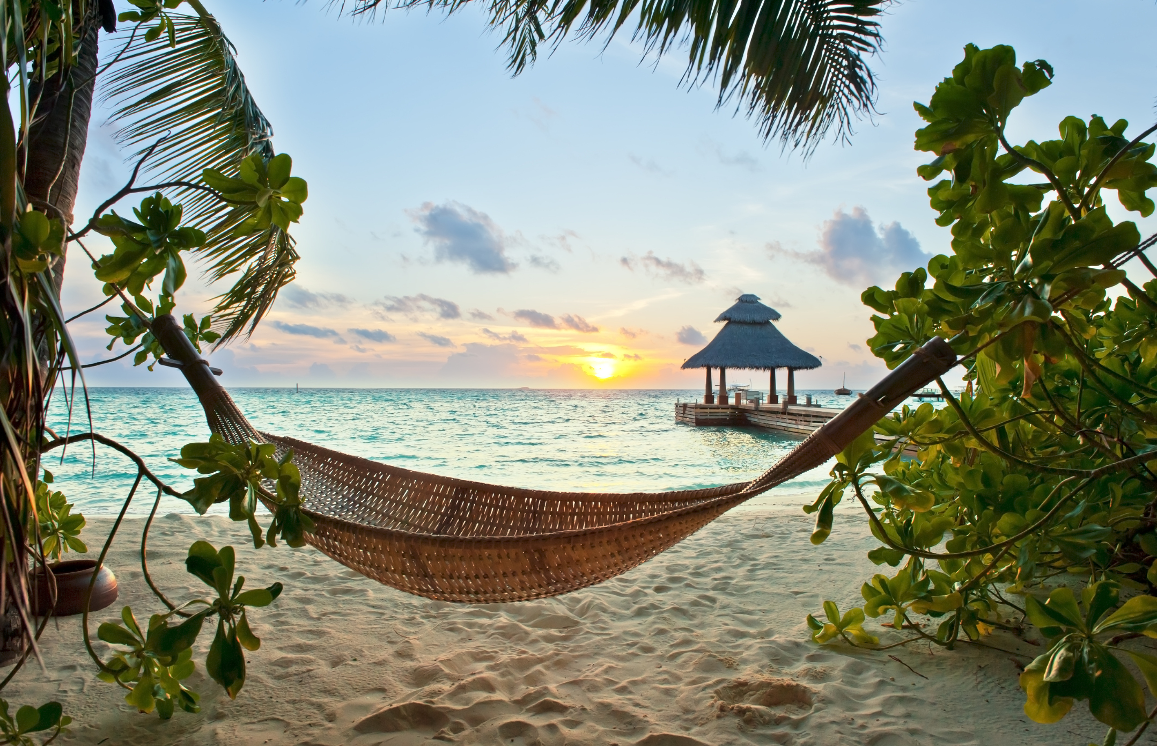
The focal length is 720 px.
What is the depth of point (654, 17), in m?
4.973
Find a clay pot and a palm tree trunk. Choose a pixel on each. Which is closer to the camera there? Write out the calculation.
Clay pot: pixel (73, 589), depth: about 370.4 cm
Palm tree trunk: pixel (63, 133), depth: about 271.1 cm
Comparison: 271.1 < 370.4
Closer to the camera: palm tree trunk
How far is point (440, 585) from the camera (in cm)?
277.0
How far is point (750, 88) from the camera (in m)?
5.242
